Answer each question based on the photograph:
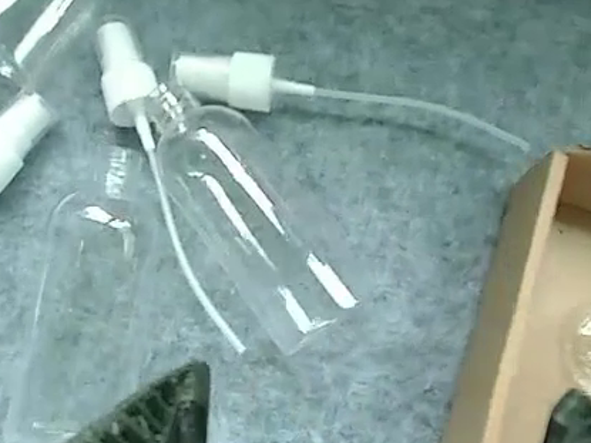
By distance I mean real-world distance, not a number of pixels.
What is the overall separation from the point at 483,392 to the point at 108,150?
0.17 m

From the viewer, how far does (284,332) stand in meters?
0.25

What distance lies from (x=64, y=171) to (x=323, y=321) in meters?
0.12

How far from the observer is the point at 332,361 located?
0.830 feet

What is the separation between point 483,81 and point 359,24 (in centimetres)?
6.0

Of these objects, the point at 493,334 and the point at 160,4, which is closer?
the point at 493,334

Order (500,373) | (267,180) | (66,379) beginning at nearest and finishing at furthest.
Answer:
(500,373)
(66,379)
(267,180)

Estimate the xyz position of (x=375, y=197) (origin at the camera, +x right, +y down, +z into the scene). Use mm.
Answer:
(33, -10, 272)

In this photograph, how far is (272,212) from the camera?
266 millimetres

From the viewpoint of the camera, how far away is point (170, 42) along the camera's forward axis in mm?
282

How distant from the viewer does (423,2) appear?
29.8 cm

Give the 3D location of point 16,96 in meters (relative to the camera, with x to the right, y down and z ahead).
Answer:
(-0.112, -0.050, 0.255)

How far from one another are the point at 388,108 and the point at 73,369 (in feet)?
0.56

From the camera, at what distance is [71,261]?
0.830 ft

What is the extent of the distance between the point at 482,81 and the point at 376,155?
0.06 metres

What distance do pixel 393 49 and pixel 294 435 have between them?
0.558 feet

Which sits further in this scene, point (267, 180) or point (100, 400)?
point (267, 180)

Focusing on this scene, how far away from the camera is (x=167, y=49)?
281 mm

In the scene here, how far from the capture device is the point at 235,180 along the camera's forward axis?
0.27 metres

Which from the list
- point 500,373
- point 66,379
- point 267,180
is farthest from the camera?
point 267,180

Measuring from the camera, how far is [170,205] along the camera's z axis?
26.3 centimetres

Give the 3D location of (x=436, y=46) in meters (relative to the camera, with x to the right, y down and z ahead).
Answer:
(0.062, -0.077, 0.293)
